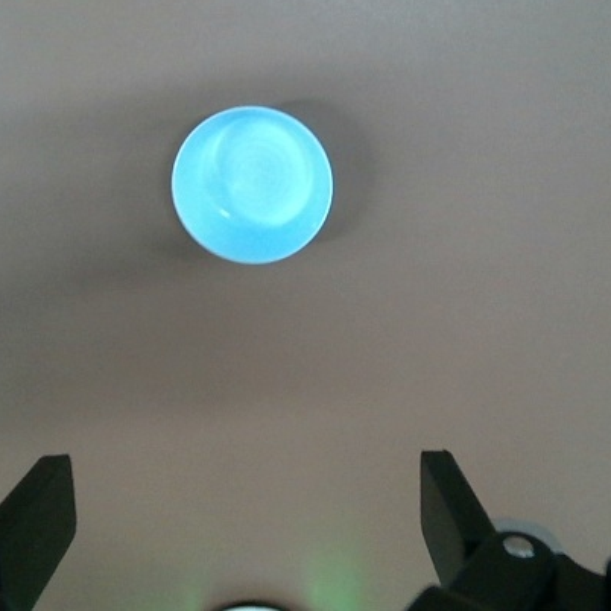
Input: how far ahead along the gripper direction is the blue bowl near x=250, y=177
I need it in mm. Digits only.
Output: 330
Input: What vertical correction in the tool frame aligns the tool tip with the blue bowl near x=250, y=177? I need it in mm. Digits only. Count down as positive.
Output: -81
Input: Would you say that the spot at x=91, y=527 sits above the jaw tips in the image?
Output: no
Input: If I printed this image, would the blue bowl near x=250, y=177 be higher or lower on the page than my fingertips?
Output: higher
